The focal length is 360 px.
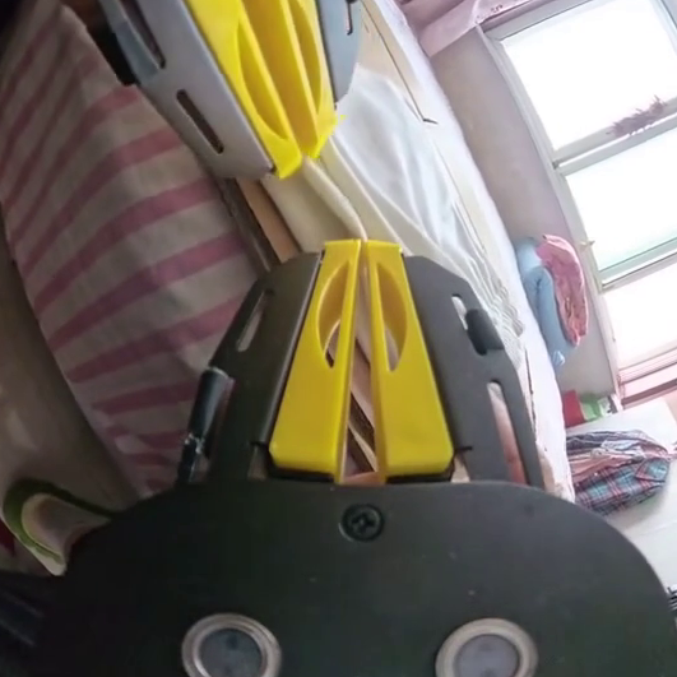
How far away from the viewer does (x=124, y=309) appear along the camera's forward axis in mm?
253

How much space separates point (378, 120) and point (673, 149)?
3.30 metres

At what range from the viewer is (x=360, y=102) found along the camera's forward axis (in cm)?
28.4

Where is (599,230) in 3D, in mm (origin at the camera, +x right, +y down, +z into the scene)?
(2141, -779, 2357)

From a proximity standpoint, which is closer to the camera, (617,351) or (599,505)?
(599,505)

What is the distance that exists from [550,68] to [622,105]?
0.67m

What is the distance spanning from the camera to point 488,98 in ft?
6.62

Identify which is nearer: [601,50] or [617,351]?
[601,50]

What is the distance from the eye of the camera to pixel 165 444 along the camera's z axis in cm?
33.4

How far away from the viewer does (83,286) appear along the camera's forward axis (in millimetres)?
270

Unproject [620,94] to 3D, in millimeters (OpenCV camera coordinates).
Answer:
(2209, -1751, 1789)

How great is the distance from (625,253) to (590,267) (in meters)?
0.44

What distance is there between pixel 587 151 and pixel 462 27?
1372 millimetres

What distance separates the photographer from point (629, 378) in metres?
2.62

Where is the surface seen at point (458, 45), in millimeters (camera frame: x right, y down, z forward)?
(861, -2060, 1897)

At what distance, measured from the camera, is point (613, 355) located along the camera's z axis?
2.53 meters

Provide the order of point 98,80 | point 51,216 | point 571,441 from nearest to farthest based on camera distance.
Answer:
point 98,80 < point 51,216 < point 571,441

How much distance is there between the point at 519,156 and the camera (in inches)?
83.95

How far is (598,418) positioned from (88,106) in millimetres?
3171

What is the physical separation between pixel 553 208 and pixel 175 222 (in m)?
2.74

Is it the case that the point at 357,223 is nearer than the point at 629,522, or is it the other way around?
the point at 357,223

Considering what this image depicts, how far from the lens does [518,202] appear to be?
2.27 meters

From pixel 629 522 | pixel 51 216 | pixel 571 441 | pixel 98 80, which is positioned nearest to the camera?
pixel 98 80
